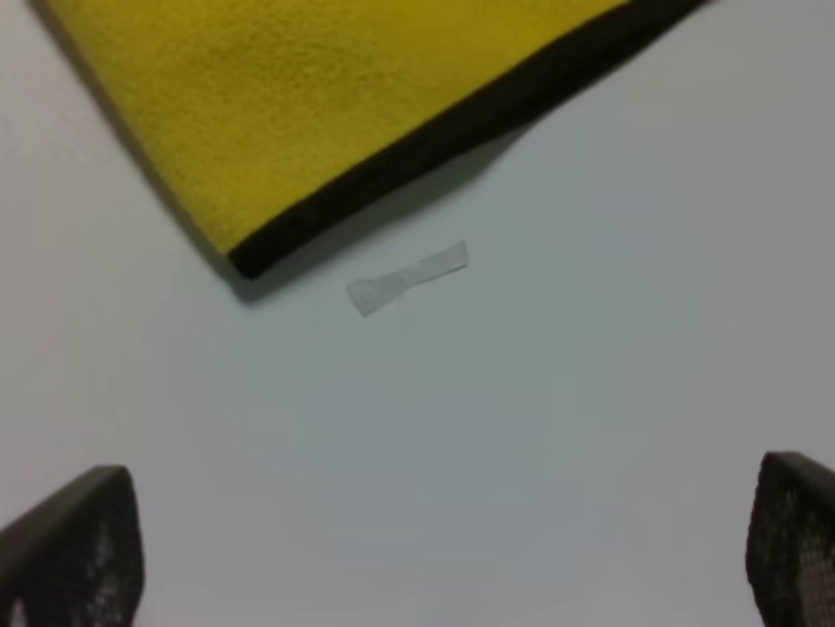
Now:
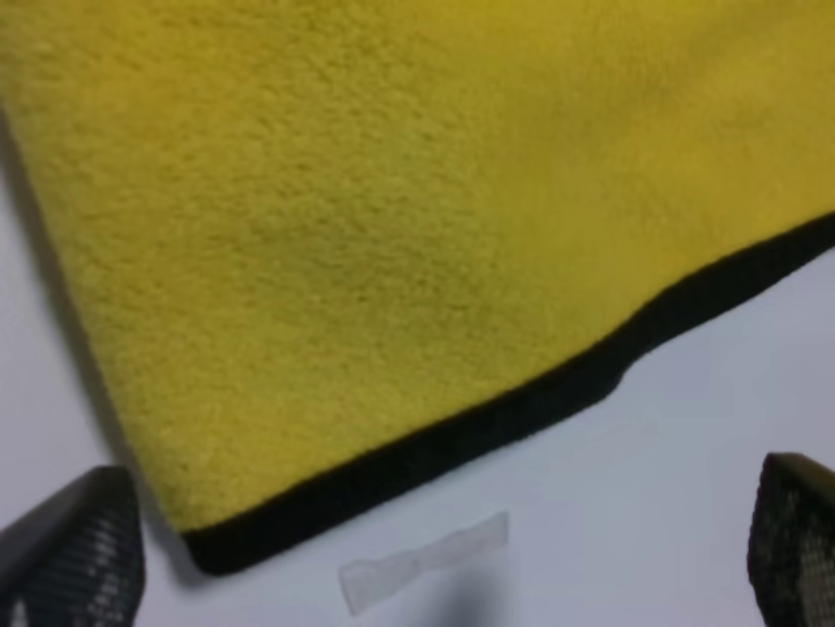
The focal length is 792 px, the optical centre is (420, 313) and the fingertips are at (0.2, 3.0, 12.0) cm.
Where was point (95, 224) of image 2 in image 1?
[122, 67]
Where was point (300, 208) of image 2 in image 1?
[236, 32]
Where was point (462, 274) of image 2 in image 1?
[355, 54]
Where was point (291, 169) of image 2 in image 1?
[224, 9]
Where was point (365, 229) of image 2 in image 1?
[282, 36]
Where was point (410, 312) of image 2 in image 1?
[330, 88]
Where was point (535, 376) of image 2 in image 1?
[430, 118]
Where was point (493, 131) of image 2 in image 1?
out of view
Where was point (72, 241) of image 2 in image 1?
[113, 81]
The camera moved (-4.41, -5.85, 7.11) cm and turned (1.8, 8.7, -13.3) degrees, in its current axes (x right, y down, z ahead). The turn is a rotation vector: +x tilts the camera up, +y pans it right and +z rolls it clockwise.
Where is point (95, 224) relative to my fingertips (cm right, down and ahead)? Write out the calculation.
In image 1: (122, 67)
Lens distortion: small
Without the rotation = (122, 67) rotated by (-1.8, -8.7, 13.3) degrees = (48, -1)
Disparity in y = -1 − 224 = -225 px
Pixels from centre = -1 − 313 = -314 px
Depth = (focal length × move down − pixels from centre × move ahead) ÷ disparity = (792 × (-5.85) − (-314) × 7.11) ÷ (-225) = (-4633.2 − (-2232.54)) ÷ (-225) = -2400.66 ÷ (-225) = 10.7 cm
Right of the camera = (x − centre x) × depth ÷ focal length = (95 − 420) × 10.7 ÷ 792 = -4.4 cm
Down from the camera = (y − centre y) × depth ÷ focal length = (224 − 313) × 10.7 ÷ 792 = -1.2 cm
Offset = (right, down, depth) − fingertips = (-4.4, -1.2, 10.7) − (0.2, 3.0, 12.0) = (-4.6, -4.2, -1.3) cm
Between the fingers? no
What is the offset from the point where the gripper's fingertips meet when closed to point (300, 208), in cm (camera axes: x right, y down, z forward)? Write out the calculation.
In image 1: (236, 32)
Lens distortion: small
Without the rotation = (236, 32) rotated by (-1.8, -8.7, 13.3) degrees = (178, -1)
Disparity in y = -1 − 208 = -209 px
Pixels from centre = -1 − 313 = -314 px
Depth = (focal length × move down − pixels from centre × move ahead) ÷ disparity = (792 × (-5.85) − (-314) × 7.11) ÷ (-209) = (-4633.2 − (-2232.54)) ÷ (-209) = -2400.66 ÷ (-209) = 11.5 cm
Right of the camera = (x − centre x) × depth ÷ focal length = (300 − 420) × 11.5 ÷ 792 = -1.7 cm
Down from the camera = (y − centre y) × depth ÷ focal length = (208 − 313) × 11.5 ÷ 792 = -1.5 cm
Offset = (right, down, depth) − fingertips = (-1.7, -1.5, 11.5) − (0.2, 3.0, 12.0) = (-1.9, -4.5, -0.5) cm
Between the fingers? no
